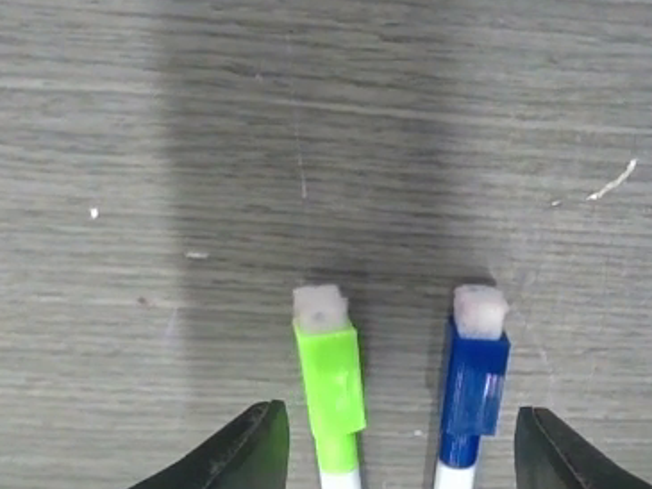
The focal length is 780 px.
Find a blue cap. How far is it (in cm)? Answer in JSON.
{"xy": [476, 356], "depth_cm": 15.9}
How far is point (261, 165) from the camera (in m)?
0.154
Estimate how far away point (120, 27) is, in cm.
14.2
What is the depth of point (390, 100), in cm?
15.1
